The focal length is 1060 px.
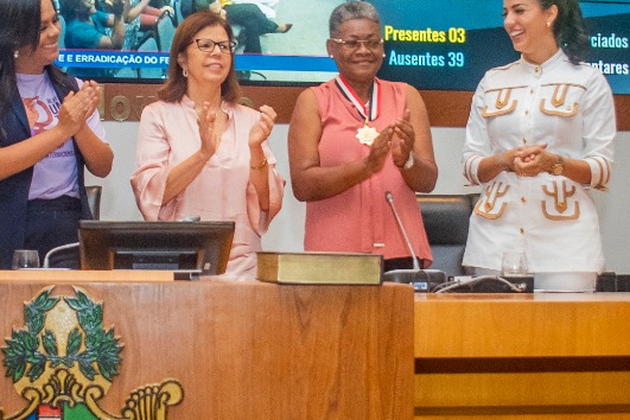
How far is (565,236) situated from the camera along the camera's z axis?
8.86ft

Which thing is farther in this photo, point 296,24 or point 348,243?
point 296,24

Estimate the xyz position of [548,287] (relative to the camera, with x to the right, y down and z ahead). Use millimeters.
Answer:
(517, 171, 2402)

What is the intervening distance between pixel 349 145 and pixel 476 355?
1.54 m

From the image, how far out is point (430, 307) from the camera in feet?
4.81

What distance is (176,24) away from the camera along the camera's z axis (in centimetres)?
455

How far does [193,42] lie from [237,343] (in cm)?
167

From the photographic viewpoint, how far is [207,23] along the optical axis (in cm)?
284

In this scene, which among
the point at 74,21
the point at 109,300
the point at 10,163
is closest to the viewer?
the point at 109,300

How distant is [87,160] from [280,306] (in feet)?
5.07

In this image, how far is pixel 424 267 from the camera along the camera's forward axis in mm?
2998

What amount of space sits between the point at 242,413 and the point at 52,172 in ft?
5.11

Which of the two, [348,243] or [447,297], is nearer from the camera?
[447,297]

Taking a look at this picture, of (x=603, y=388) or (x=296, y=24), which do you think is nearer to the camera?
(x=603, y=388)

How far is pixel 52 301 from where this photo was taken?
1263 millimetres

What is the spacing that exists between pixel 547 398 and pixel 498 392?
0.24 ft

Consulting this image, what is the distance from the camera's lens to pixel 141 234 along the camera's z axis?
5.34ft

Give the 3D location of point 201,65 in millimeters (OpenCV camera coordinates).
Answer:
(-306, -387, 2821)

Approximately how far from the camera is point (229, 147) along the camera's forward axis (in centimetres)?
281

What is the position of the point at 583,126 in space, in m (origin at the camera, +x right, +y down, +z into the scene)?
(0.70, -0.22, 2.81)

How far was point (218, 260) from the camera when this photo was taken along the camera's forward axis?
174 centimetres

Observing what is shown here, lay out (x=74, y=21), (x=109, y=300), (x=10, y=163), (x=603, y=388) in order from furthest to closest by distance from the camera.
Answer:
(x=74, y=21) > (x=10, y=163) > (x=603, y=388) > (x=109, y=300)

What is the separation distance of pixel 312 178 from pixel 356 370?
156cm
